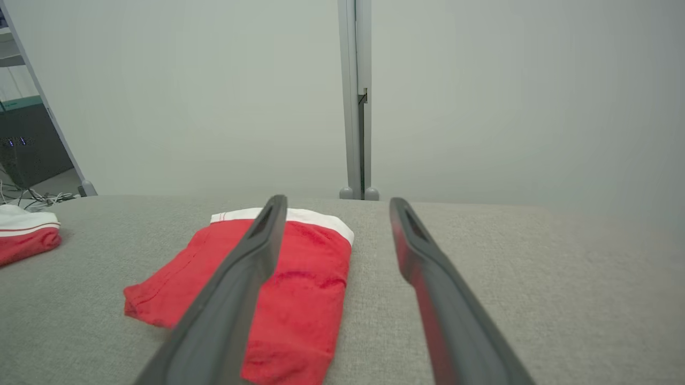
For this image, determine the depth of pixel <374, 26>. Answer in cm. 53.3 cm
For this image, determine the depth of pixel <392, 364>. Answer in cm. 18.4 cm
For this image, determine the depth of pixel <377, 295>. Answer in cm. 23.7 cm
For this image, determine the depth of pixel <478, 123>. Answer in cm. 58.0 cm
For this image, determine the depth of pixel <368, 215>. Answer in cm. 37.3 cm
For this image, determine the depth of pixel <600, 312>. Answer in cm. 20.9 cm
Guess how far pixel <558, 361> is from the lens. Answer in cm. 17.8 cm
